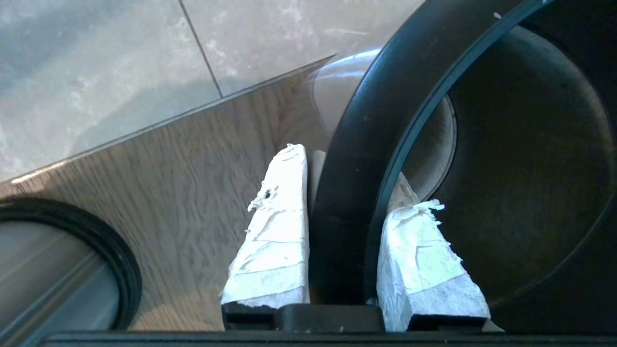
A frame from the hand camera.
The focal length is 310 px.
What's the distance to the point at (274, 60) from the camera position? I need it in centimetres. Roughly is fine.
37 cm.

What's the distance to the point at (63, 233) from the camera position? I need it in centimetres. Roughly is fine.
37 cm.

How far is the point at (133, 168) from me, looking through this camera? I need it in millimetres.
372 mm.

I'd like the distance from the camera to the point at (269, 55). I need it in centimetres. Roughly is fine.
37 cm.

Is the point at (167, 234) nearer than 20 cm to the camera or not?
No.

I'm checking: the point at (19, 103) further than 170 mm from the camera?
Yes.

